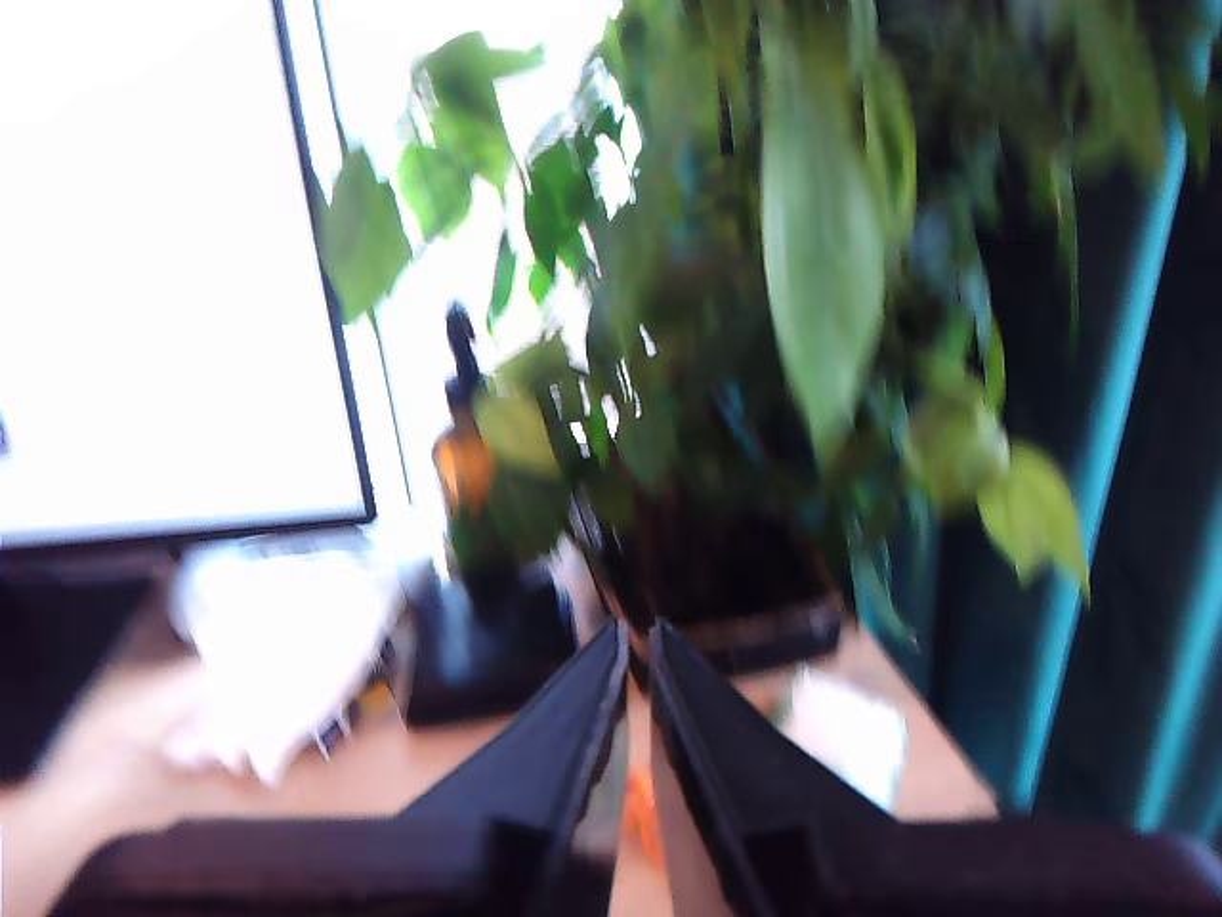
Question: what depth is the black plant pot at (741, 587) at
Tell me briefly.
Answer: Looking through the camera, the black plant pot at (741, 587) is about 50.3 cm away.

